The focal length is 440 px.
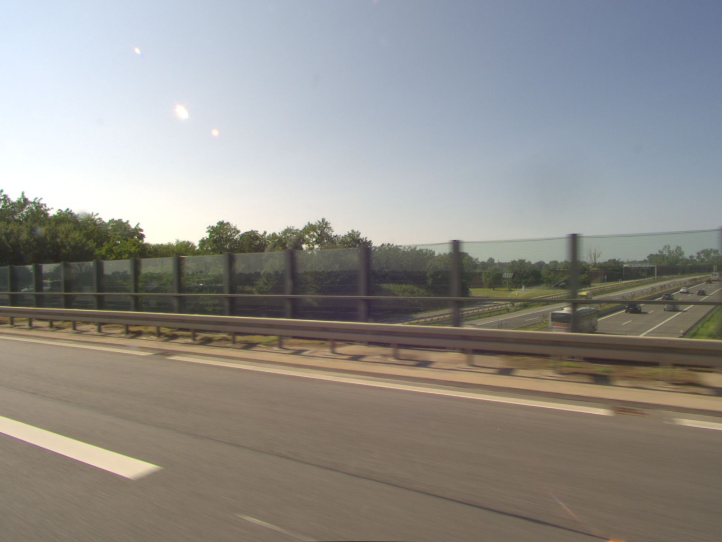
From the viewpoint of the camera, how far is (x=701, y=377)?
6.18 metres

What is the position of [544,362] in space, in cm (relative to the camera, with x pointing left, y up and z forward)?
(-299, -144, 722)

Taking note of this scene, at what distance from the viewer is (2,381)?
6.75m

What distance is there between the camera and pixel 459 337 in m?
6.96

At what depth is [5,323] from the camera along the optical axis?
1556cm

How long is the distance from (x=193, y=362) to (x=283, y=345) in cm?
178

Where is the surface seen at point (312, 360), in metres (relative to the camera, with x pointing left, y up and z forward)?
(0.87, -1.58, 8.05)

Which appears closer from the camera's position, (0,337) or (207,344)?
(207,344)

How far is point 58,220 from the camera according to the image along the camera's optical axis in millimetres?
60868

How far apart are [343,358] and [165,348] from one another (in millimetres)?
4247

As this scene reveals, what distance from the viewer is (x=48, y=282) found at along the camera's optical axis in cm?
1614

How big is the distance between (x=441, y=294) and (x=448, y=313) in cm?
41

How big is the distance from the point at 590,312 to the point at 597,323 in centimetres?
20

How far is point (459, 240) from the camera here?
8253 millimetres

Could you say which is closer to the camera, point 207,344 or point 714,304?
point 714,304

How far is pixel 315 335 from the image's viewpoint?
8.28 m

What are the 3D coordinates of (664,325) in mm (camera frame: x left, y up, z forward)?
(-4606, -804, 6781)

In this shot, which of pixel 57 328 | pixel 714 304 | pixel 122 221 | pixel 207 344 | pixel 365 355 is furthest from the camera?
pixel 122 221

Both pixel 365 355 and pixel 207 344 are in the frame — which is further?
pixel 207 344

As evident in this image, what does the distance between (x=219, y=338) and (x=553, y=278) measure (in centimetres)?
715

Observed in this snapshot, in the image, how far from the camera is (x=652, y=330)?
22.5 feet

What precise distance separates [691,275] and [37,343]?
553 inches

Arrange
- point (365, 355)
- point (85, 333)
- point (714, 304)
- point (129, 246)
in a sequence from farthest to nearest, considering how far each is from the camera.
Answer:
1. point (129, 246)
2. point (85, 333)
3. point (365, 355)
4. point (714, 304)
